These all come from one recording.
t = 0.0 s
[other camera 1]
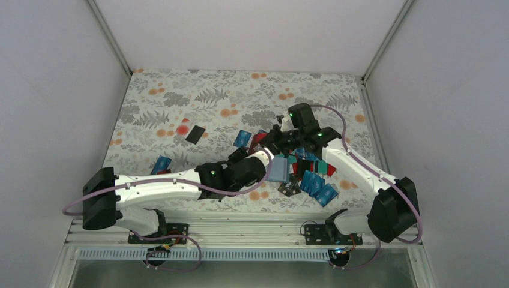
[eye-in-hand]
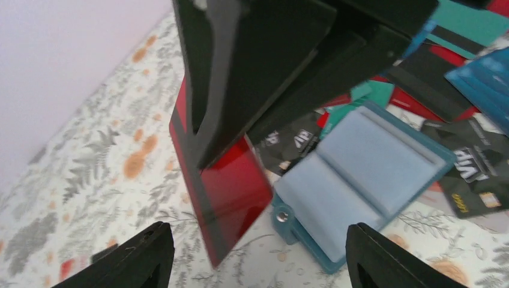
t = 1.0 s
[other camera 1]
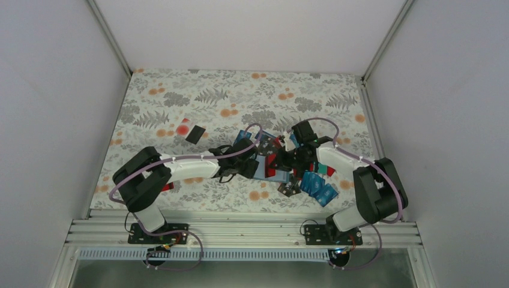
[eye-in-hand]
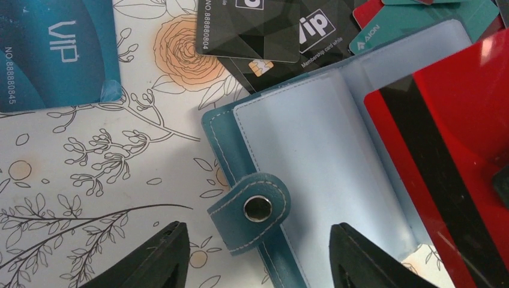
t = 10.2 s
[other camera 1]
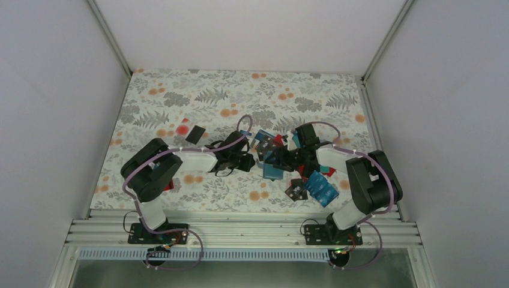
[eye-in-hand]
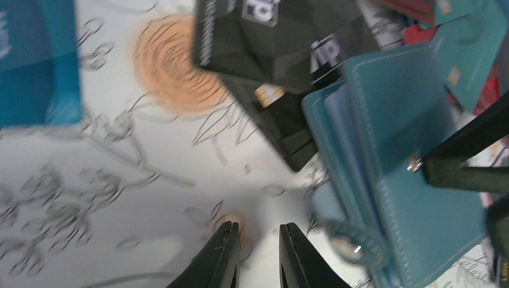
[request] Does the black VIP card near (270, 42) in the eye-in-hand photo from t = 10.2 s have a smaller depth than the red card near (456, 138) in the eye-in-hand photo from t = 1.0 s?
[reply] No.
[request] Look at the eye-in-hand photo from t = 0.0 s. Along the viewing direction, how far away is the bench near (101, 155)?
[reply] About 0.460 metres.
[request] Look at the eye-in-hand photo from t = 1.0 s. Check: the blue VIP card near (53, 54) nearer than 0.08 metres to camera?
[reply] No.
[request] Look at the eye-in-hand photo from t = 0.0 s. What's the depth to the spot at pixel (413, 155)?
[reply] About 0.230 metres.
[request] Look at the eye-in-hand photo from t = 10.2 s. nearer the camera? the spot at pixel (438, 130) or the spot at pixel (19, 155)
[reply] The spot at pixel (19, 155).
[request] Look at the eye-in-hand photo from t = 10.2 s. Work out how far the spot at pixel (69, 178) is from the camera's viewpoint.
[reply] About 0.082 metres.
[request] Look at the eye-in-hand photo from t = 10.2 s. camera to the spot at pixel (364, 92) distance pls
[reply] About 0.104 metres.
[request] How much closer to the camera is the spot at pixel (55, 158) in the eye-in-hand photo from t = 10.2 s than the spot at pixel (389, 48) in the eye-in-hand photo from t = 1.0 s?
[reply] 0.043 metres.
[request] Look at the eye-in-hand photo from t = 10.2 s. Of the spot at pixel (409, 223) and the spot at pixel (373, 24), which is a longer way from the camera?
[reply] The spot at pixel (373, 24).
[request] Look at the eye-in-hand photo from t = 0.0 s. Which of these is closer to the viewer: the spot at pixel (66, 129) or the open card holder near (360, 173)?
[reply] The open card holder near (360, 173).
